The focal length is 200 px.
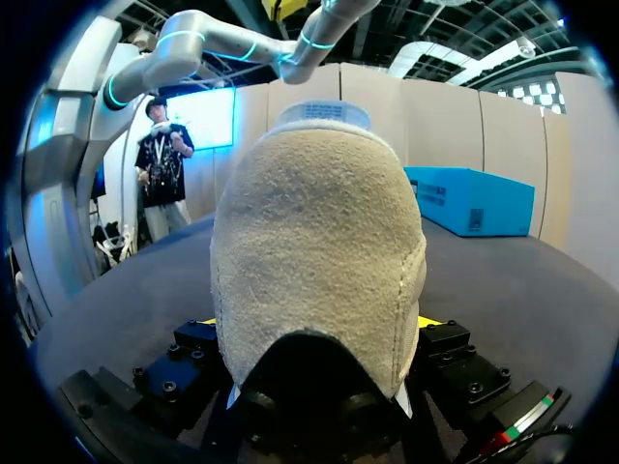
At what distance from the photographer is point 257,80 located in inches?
70.41

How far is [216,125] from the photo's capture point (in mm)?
1606

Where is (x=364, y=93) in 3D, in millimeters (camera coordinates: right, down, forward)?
(353, -1237, 1400)

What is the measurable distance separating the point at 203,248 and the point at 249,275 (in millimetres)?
301

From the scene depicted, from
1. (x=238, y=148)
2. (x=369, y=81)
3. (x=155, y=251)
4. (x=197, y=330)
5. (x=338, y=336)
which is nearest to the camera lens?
(x=338, y=336)

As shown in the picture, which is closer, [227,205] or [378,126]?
[227,205]

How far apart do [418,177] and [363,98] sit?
1.341 meters

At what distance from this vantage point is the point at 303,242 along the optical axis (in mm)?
55

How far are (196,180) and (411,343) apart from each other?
2.303 meters

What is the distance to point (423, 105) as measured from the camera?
1.431m

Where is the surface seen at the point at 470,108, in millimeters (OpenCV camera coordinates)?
(1428, -1250, 1278)

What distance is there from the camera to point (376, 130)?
1532 millimetres

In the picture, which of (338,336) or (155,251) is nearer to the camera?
(338,336)

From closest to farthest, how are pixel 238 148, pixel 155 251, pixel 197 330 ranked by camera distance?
pixel 197 330, pixel 155 251, pixel 238 148

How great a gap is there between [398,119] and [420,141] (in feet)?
0.925

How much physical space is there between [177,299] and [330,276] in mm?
196

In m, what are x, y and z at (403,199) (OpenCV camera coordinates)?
(0.026, -0.012, 0.060)

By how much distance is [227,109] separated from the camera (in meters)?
1.579

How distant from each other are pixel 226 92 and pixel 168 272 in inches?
83.86

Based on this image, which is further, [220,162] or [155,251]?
[220,162]

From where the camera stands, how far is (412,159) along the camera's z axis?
5.403 feet

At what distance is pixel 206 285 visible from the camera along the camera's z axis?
0.637ft

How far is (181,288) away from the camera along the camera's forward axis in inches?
7.22
